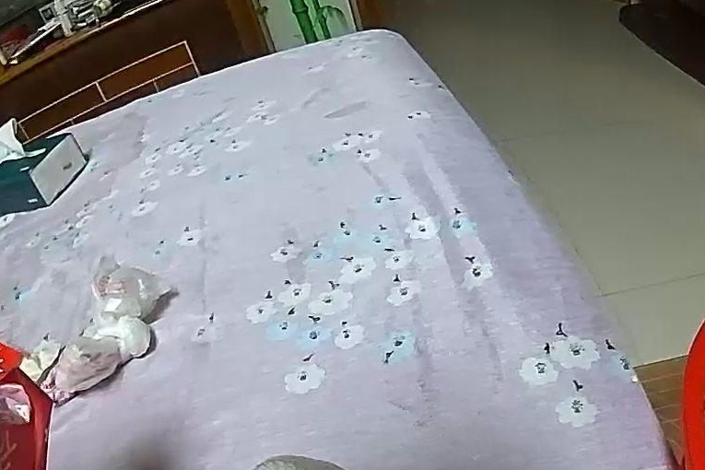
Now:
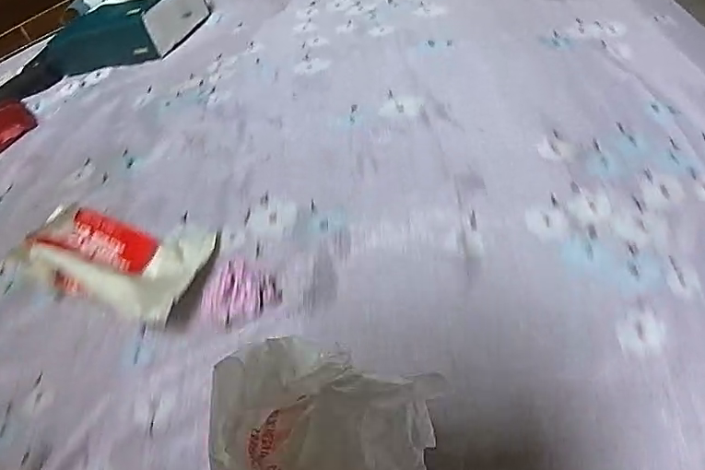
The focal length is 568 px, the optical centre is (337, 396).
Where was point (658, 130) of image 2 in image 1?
[373, 219]
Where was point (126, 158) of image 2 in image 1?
[16, 291]
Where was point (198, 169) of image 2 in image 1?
[59, 299]
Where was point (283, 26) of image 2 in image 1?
[134, 172]
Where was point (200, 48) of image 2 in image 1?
[76, 195]
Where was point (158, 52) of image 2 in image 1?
[45, 201]
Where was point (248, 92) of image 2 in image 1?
[100, 234]
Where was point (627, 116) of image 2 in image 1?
[351, 213]
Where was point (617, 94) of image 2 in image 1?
[351, 195]
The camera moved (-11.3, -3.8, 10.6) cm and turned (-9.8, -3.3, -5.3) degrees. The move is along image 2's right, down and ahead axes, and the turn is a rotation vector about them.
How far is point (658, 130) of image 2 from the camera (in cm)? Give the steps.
Same point in image 1: (373, 219)
Lens distortion: too large to triangulate
Estimated depth ≈ 24.4 cm
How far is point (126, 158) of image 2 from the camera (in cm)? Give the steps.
Same point in image 1: (16, 291)
Lens distortion: too large to triangulate
Estimated depth ≈ 34.3 cm
